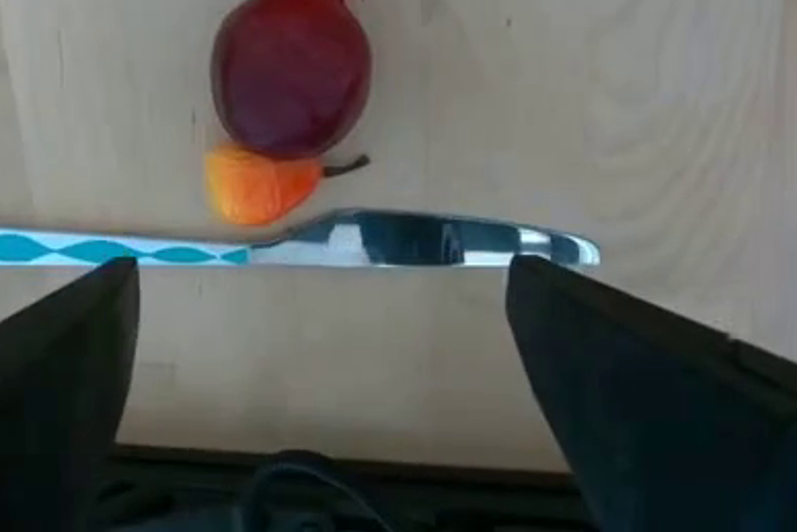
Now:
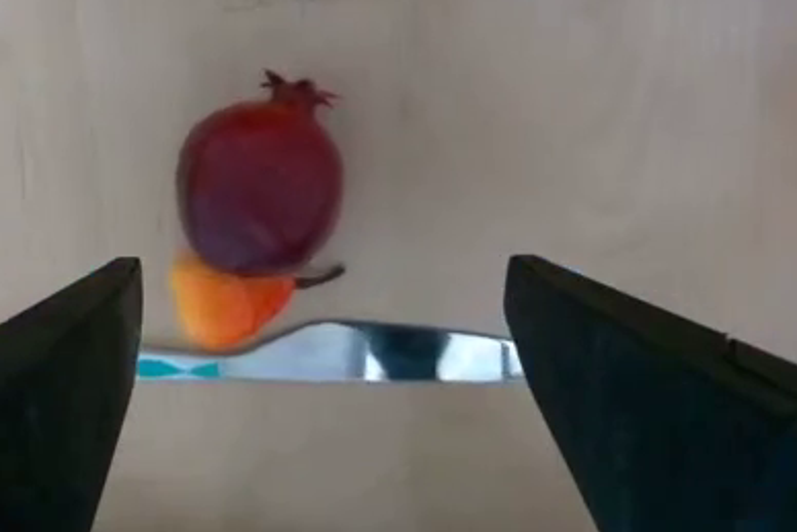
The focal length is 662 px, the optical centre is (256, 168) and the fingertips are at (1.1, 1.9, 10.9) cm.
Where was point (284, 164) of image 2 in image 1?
[315, 49]
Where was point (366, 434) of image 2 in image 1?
[390, 323]
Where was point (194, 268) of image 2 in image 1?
[227, 152]
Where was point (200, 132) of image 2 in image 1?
[234, 18]
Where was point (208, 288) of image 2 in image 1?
[241, 170]
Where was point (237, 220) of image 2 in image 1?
[269, 103]
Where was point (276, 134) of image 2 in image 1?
[307, 20]
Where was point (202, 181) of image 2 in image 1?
[236, 66]
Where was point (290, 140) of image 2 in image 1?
[321, 26]
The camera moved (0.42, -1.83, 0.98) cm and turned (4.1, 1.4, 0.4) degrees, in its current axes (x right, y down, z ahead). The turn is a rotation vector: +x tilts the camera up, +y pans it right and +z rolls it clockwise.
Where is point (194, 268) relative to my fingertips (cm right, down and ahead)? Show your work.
Same point in image 1: (227, 152)
Lens distortion: small
Corrected for the turn = (227, 152) rotated by (-4.1, -1.4, -0.4) degrees = (211, 200)
Parallax in y = 200 - 268 = -68 px
Pixels from centre = 200 - 168 = 32 px
Depth = (focal length * move down - pixels from centre * move ahead) / parallax = (662 * (-1.83) - 32 * 0.98) / (-68) = (-1211.46 - 31.36) / (-68) = -1242.82 / (-68) = 18.3 cm
Right of the camera = (x - centre x) * depth / focal length = (194 - 256) * 18.3 / 662 = -1.7 cm
Down from the camera = (y - centre y) * depth / focal length = (268 - 168) * 18.3 / 662 = 2.8 cm
From the fingertips = (right, down, depth) - fingertips = (-1.7, 2.8, 18.3) - (1.1, 1.9, 10.9) = (-2.8, 0.9, 7.4) cm
Would closing now pinch that exact spot? no
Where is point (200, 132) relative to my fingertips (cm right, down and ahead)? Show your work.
Same point in image 1: (234, 18)
Lens distortion: small
Corrected for the turn = (234, 18) rotated by (-4.1, -1.4, -0.4) degrees = (217, 67)
Parallax in y = 67 - 132 = -65 px
Pixels from centre = 67 - 168 = -101 px
Depth = (focal length * move down - pixels from centre * move ahead) / parallax = (662 * (-1.83) - (-101) * 0.98) / (-65) = (-1211.46 - (-98.98)) / (-65) = -1112.48 / (-65) = 17.1 cm
Right of the camera = (x - centre x) * depth / focal length = (200 - 256) * 17.1 / 662 = -1.4 cm
Down from the camera = (y - centre y) * depth / focal length = (132 - 168) * 17.1 / 662 = -0.9 cm
From the fingertips = (right, down, depth) - fingertips = (-1.4, -0.9, 17.1) - (1.1, 1.9, 10.9) = (-2.5, -2.8, 6.2) cm
Would closing now pinch that exact spot? no
